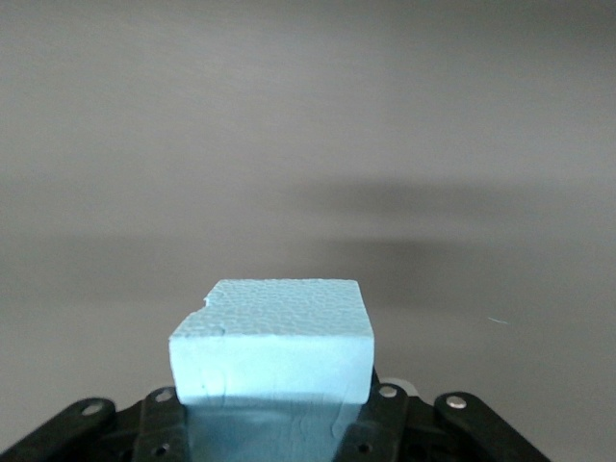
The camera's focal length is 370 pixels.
How far does the camera sit from the surface at x=555, y=81 in cm? Tell me briefly.
Answer: 31.4 centimeters from the camera.
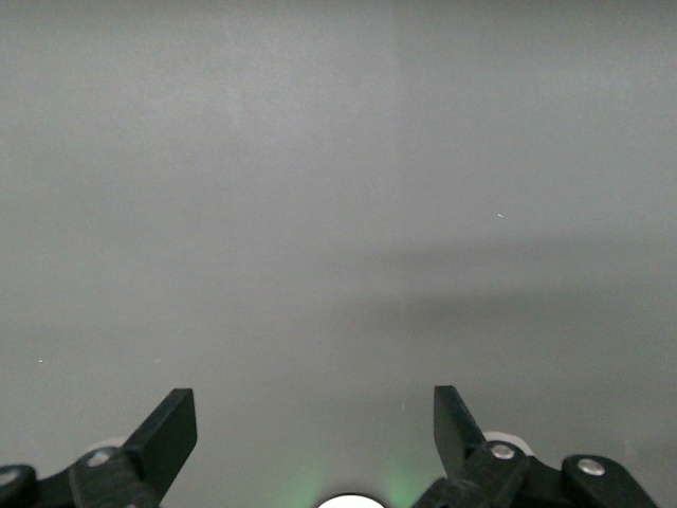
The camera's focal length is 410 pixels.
How far does the camera sit from the surface at x=485, y=474 in cm? Tell me briefly.
Answer: 9.7 centimeters from the camera.
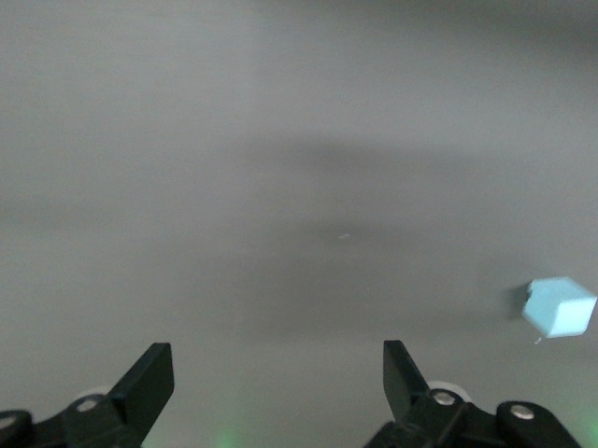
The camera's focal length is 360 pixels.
How far does the camera sit from the surface at x=405, y=155 in cm? Tell me briefly.
Answer: 45.7 centimeters from the camera.
